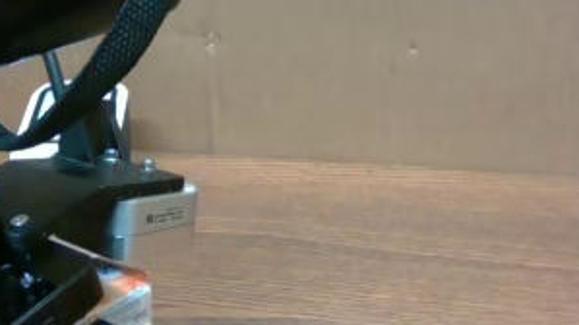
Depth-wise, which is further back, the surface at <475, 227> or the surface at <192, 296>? surface at <475, 227>
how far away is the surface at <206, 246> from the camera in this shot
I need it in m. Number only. 0.487
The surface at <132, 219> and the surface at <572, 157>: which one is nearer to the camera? surface at <132, 219>
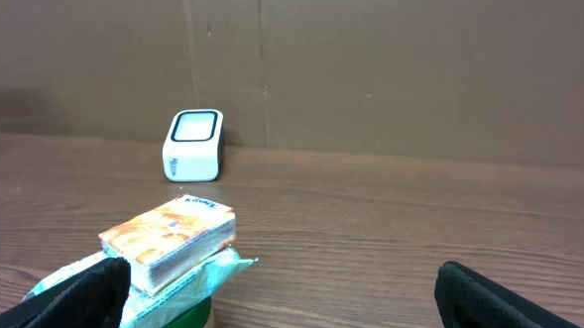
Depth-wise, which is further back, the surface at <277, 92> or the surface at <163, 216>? surface at <277, 92>
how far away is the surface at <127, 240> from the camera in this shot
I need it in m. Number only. 0.195
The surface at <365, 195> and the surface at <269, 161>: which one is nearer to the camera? surface at <365, 195>
